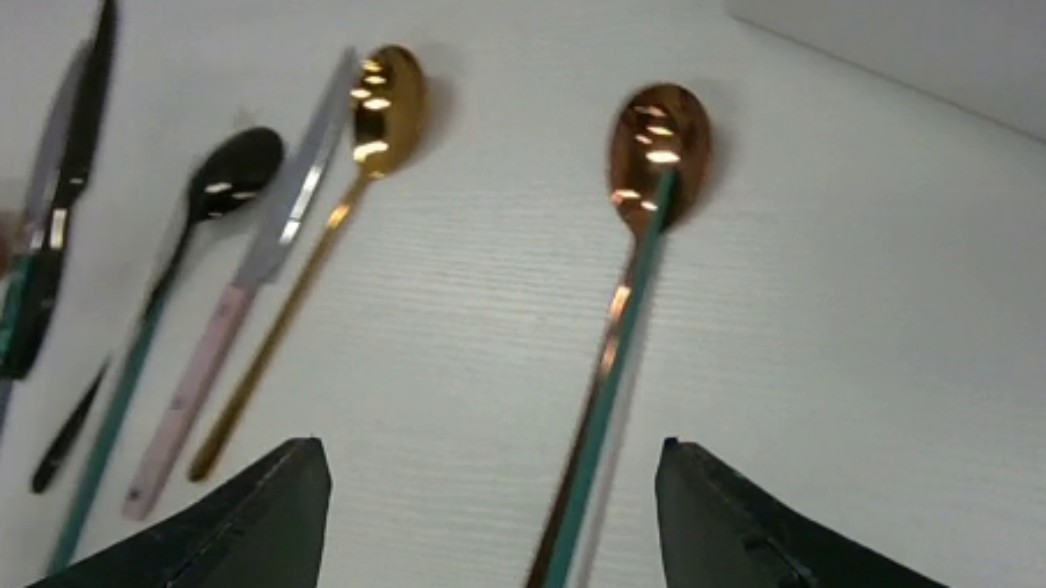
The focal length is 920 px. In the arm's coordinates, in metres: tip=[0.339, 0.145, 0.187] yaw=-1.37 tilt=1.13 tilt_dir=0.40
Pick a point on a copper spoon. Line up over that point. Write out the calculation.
Copper spoon: pixel (653, 151)
Spot straight below the gripper: (700, 506)
Error right in the image ≈ -0.005 m
Error up in the image ≈ 0.124 m
Image right, in the arm's axes = (cos(yaw), sin(yaw)) = (cos(-1.37), sin(-1.37)) = (0.199, -0.980)
Image up, in the arm's axes = (-sin(yaw), cos(yaw)) = (0.980, 0.199)
Move = error right × image right + error up × image up = -0.005 × (0.199, -0.980) + 0.124 × (0.980, 0.199) = (0.121, 0.030) m
New position = tip + move = (0.339, 0.145) + (0.121, 0.030) = (0.460, 0.175) m
Length of the move = √(0.121² + 0.030²) = 0.125 m
Already lined up (within 0.02 m)? 0.125 ≥ 0.02, so no
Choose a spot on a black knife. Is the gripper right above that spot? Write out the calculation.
Black knife: pixel (68, 151)
Spot straight below the gripper: (700, 506)
Error right in the image ≈ -0.312 m
Error up in the image ≈ 0.186 m
Image right, in the arm's axes = (cos(yaw), sin(yaw)) = (cos(-1.37), sin(-1.37)) = (0.199, -0.980)
Image up, in the arm's axes = (-sin(yaw), cos(yaw)) = (0.980, 0.199)
Move = error right × image right + error up × image up = -0.312 × (0.199, -0.980) + 0.186 × (0.980, 0.199) = (0.120, 0.343) m
New position = tip + move = (0.339, 0.145) + (0.120, 0.343) = (0.459, 0.488) m
Length of the move = √(0.120² + 0.343²) = 0.363 m
Lined up (within 0.02 m)? 0.363 ≥ 0.02, so no
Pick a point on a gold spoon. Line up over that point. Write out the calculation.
Gold spoon: pixel (376, 105)
Spot straight below the gripper: (700, 506)
Error right in the image ≈ -0.119 m
Error up in the image ≈ 0.163 m
Image right, in the arm's axes = (cos(yaw), sin(yaw)) = (cos(-1.37), sin(-1.37)) = (0.199, -0.980)
Image up, in the arm's axes = (-sin(yaw), cos(yaw)) = (0.980, 0.199)
Move = error right × image right + error up × image up = -0.119 × (0.199, -0.980) + 0.163 × (0.980, 0.199) = (0.136, 0.149) m
New position = tip + move = (0.339, 0.145) + (0.136, 0.149) = (0.475, 0.294) m
Length of the move = √(0.136² + 0.149²) = 0.202 m
Already lined up (within 0.02 m)? 0.202 ≥ 0.02, so no
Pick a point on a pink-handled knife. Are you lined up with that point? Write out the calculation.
Pink-handled knife: pixel (209, 357)
Spot straight below the gripper: (700, 506)
Error right in the image ≈ -0.212 m
Error up in the image ≈ 0.069 m
Image right, in the arm's axes = (cos(yaw), sin(yaw)) = (cos(-1.37), sin(-1.37)) = (0.199, -0.980)
Image up, in the arm's axes = (-sin(yaw), cos(yaw)) = (0.980, 0.199)
Move = error right × image right + error up × image up = -0.212 × (0.199, -0.980) + 0.069 × (0.980, 0.199) = (0.025, 0.221) m
New position = tip + move = (0.339, 0.145) + (0.025, 0.221) = (0.364, 0.366) m
Length of the move = √(0.025² + 0.221²) = 0.222 m
Lined up (within 0.02 m)? 0.222 ≥ 0.02, so no
